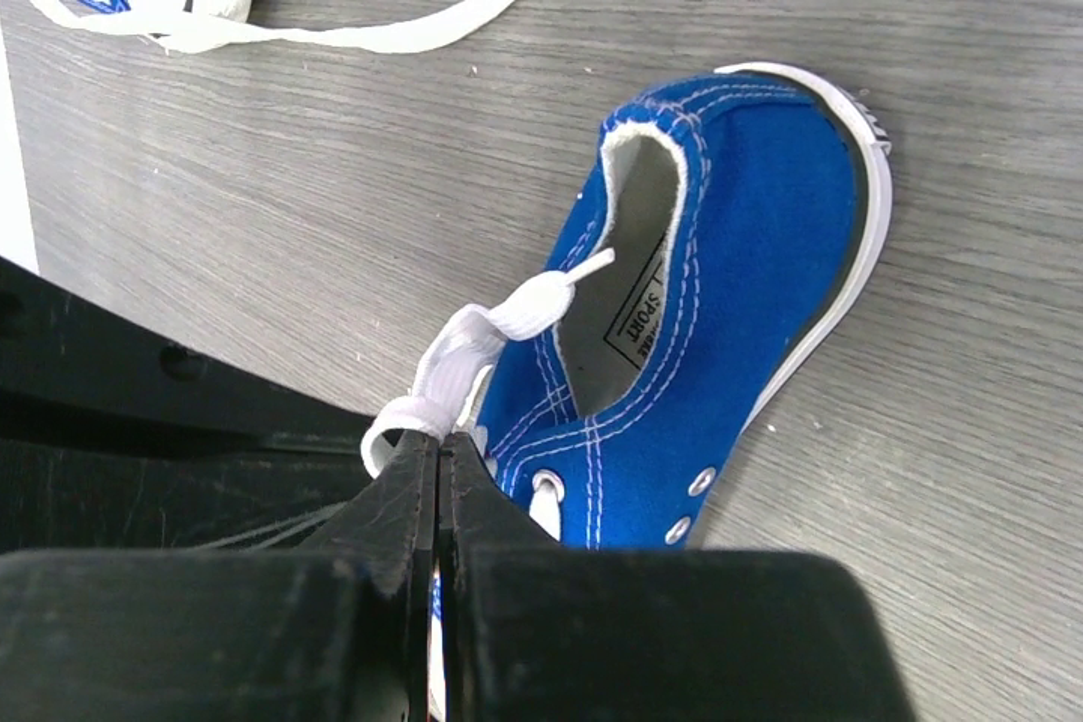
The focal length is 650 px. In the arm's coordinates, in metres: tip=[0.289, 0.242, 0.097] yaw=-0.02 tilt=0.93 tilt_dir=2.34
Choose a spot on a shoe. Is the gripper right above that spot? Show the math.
Shoe: at (734, 203)
Going straight down, the gripper lands at: (509, 409)
Gap right in the image ≈ 0.054 m
Gap up in the image ≈ 0.053 m
Image right, in the arm's axes = (cos(yaw), sin(yaw)) = (cos(-0.02), sin(-0.02)) = (1.000, -0.020)
Image up, in the arm's axes = (-sin(yaw), cos(yaw)) = (0.020, 1.000)
Move = gap right × image right + gap up × image up = 0.054 × (1.000, -0.020) + 0.053 × (0.020, 1.000) = (0.055, 0.052) m
Target = tip + move = (0.289, 0.242) + (0.055, 0.052) = (0.344, 0.294) m
Length of the move = √(0.055² + 0.052²) = 0.076 m
Lined up (within 0.02 m)? 0.076 ≥ 0.02, so no
